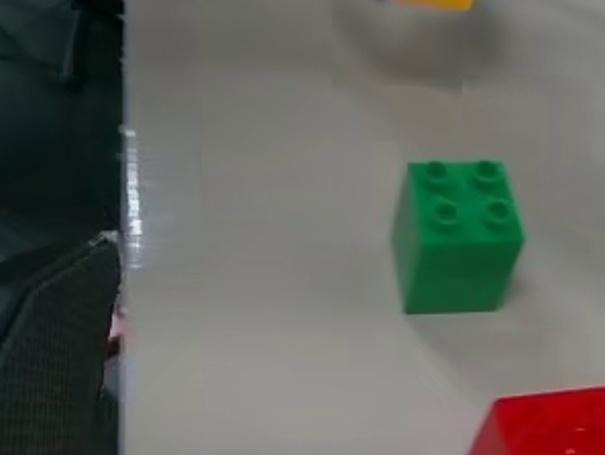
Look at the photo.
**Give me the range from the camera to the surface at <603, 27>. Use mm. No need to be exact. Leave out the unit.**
338

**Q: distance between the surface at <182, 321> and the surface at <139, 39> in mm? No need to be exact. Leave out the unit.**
133

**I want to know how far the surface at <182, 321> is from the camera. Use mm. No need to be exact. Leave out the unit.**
243

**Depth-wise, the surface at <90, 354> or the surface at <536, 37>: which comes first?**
surface at <90, 354>

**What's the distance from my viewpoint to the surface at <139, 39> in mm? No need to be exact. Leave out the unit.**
320

